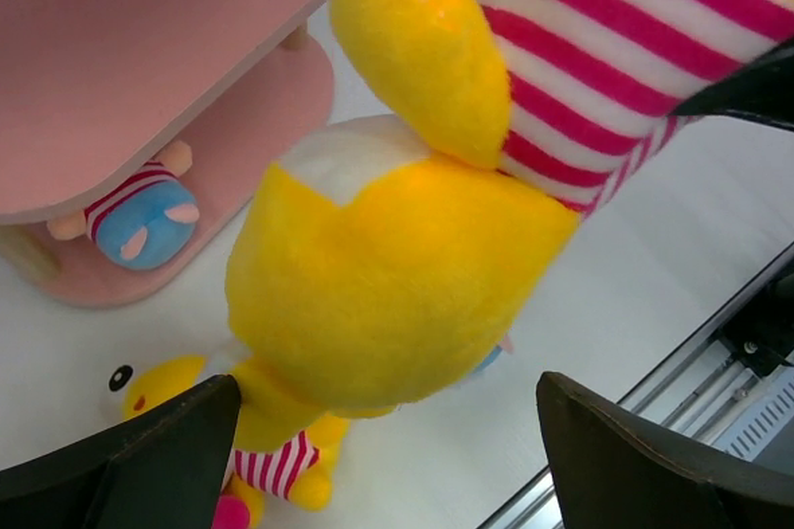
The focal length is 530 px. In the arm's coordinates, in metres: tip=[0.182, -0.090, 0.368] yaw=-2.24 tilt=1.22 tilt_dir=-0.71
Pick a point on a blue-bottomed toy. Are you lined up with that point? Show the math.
Blue-bottomed toy: pixel (140, 226)
Where the gripper would land, going straight down: (385, 387)
Gap right in the image ≈ -0.174 m
Gap up in the image ≈ 0.185 m
Image right, in the arm's axes = (cos(yaw), sin(yaw)) = (cos(-2.24), sin(-2.24)) = (-0.620, -0.784)
Image up, in the arm's axes = (-sin(yaw), cos(yaw)) = (0.784, -0.620)
Move = gap right × image right + gap up × image up = -0.174 × (-0.620, -0.784) + 0.185 × (0.784, -0.620) = (0.253, 0.022) m
Target = tip + move = (0.182, -0.090) + (0.253, 0.022) = (0.435, -0.068) m
Length of the move = √(0.253² + 0.022²) = 0.254 m
Lined up (within 0.02 m)? 0.254 ≥ 0.02, so no
